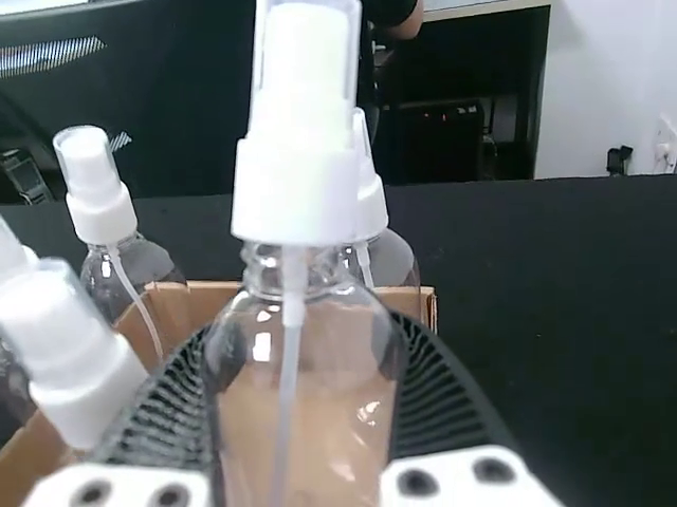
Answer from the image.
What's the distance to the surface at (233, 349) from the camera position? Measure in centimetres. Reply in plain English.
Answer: The camera sees the surface at (233, 349) at a depth of 10.7cm.
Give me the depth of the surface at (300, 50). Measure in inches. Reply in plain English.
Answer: The camera sees the surface at (300, 50) at a depth of 3.7in.
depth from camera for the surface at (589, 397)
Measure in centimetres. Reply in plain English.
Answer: The camera sees the surface at (589, 397) at a depth of 21.9cm.
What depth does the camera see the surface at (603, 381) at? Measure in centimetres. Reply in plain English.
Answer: The surface at (603, 381) has a depth from the camera of 22.4cm.
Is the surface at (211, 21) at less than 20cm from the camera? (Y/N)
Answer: N
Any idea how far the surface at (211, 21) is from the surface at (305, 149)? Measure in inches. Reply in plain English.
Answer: The distance from the surface at (211, 21) to the surface at (305, 149) is 19.5in.
